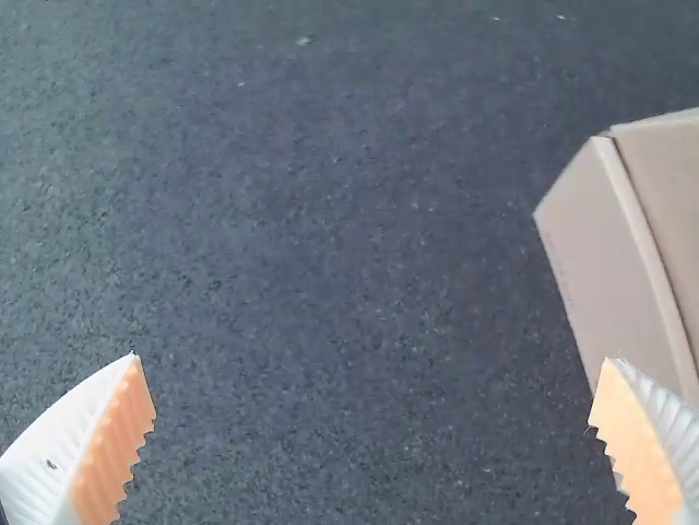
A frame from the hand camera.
Operator: Where in the image can you see the box?
Robot: [634, 252]
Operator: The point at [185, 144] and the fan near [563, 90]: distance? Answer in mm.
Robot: Fan not found.
